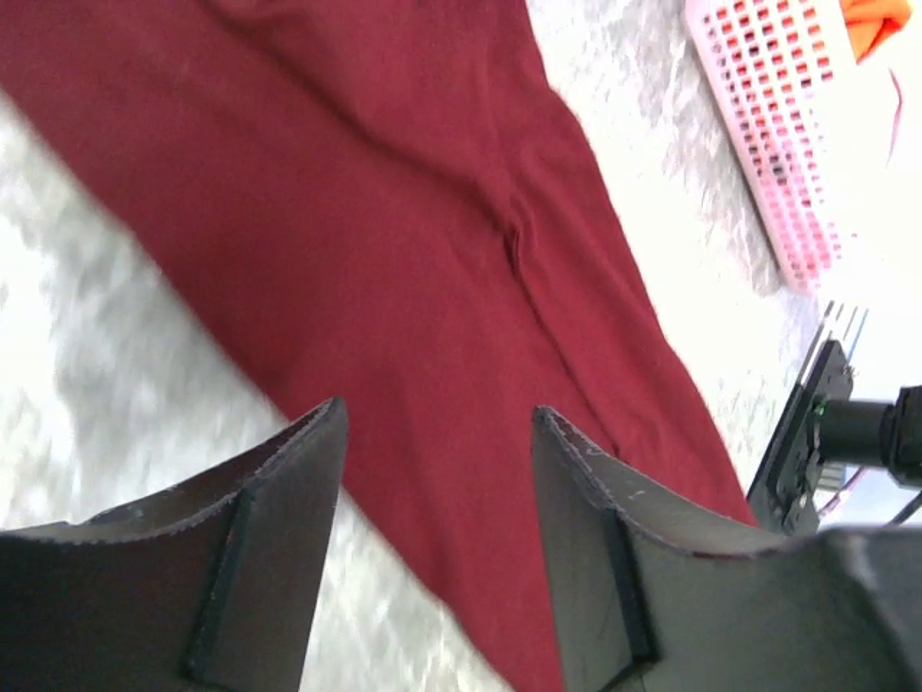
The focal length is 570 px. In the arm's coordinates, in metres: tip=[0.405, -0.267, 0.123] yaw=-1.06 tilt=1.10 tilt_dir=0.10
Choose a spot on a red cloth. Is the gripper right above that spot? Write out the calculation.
Red cloth: at (360, 180)
Where the gripper would land: (290, 406)
Offset right in the image ≈ 0.028 m
Offset up in the image ≈ 0.101 m
Image right, in the arm's axes = (cos(yaw), sin(yaw)) = (cos(-1.06), sin(-1.06)) = (0.489, -0.872)
Image up, in the arm's axes = (-sin(yaw), cos(yaw)) = (0.872, 0.489)
Move = offset right * image right + offset up * image up = 0.028 * (0.489, -0.872) + 0.101 * (0.872, 0.489) = (0.102, 0.025) m
Goal = tip + move = (0.405, -0.267) + (0.102, 0.025) = (0.507, -0.242) m
Length of the move = sqrt(0.102^2 + 0.025^2) = 0.105 m
Lined up (within 0.02 m)? 0.105 >= 0.02, so no
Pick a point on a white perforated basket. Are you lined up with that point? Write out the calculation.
White perforated basket: at (775, 56)
Where the gripper would land: (290, 406)
Offset right in the image ≈ 0.309 m
Offset up in the image ≈ 0.238 m
Image right, in the arm's axes = (cos(yaw), sin(yaw)) = (cos(-1.06), sin(-1.06)) = (0.489, -0.872)
Image up, in the arm's axes = (-sin(yaw), cos(yaw)) = (0.872, 0.489)
Move = offset right * image right + offset up * image up = 0.309 * (0.489, -0.872) + 0.238 * (0.872, 0.489) = (0.359, -0.153) m
Goal = tip + move = (0.405, -0.267) + (0.359, -0.153) = (0.764, -0.420) m
Length of the move = sqrt(0.359^2 + (-0.153)^2) = 0.390 m
Lined up (within 0.02 m)? 0.390 >= 0.02, so no
